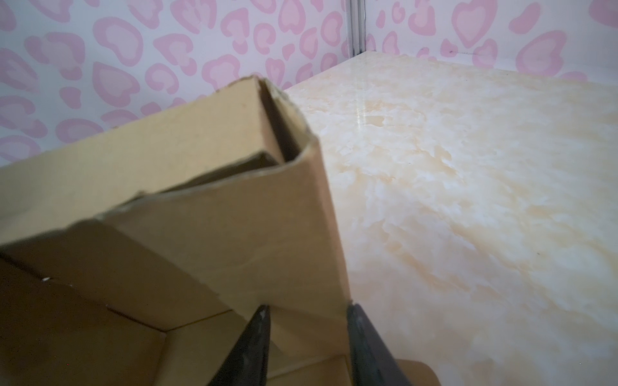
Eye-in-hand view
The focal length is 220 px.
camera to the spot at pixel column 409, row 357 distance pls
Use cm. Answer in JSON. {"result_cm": 13.7}
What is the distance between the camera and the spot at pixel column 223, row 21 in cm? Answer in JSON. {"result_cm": 46.5}
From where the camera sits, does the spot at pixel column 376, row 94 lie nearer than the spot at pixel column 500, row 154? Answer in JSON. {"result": false}
